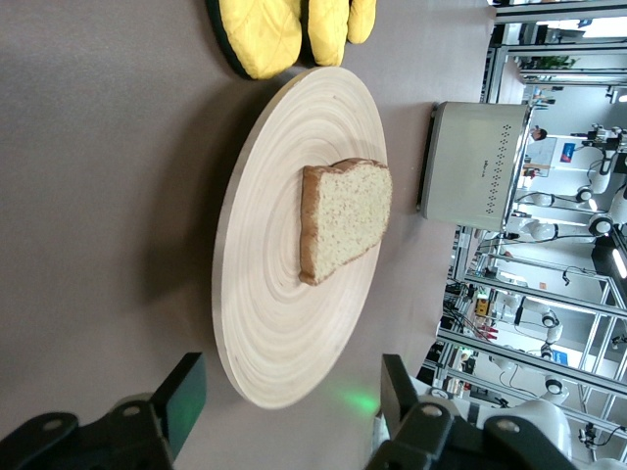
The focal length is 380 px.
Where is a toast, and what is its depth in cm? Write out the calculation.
Position in the image: (344, 216)
Edge pixels: (344, 264), (347, 158)
Size in the image = √((347 - 344)² + (264 - 158)²) = 106 px
Actual size ≈ 11.2 cm
Depth = focal length · actual size / size in the image = 380 · 11.2 / 106 = 40.2 cm
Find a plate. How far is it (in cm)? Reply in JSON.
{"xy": [269, 305], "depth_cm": 33.2}
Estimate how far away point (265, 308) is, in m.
0.325
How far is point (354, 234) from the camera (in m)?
0.412
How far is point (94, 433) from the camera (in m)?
0.107
